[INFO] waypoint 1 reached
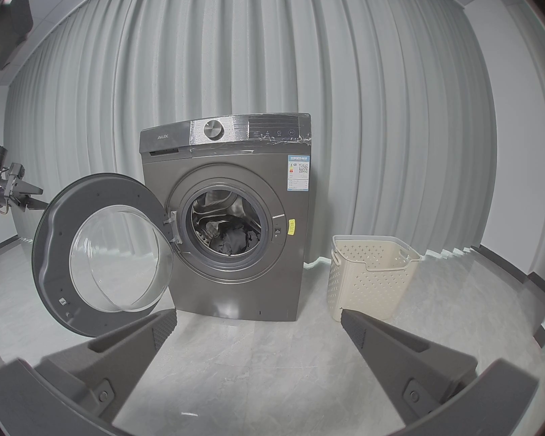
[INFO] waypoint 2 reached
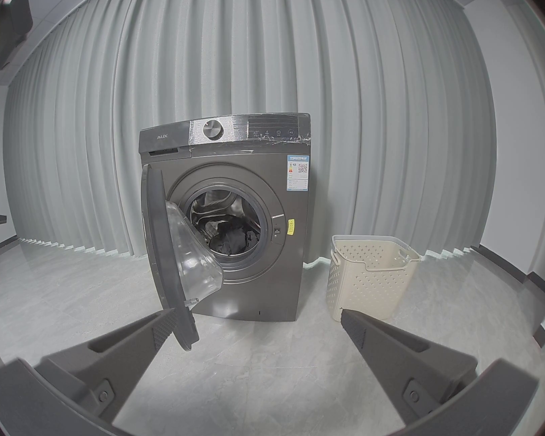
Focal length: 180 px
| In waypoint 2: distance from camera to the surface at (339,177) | 108.2cm |
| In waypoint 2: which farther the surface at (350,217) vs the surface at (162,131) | the surface at (350,217) |
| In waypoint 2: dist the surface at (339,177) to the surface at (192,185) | 88.9cm |
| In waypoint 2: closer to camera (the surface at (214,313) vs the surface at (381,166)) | the surface at (214,313) |
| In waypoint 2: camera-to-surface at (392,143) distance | 99.2cm |
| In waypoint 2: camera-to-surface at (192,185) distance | 54.8cm |
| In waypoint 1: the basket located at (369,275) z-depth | 62.9cm |
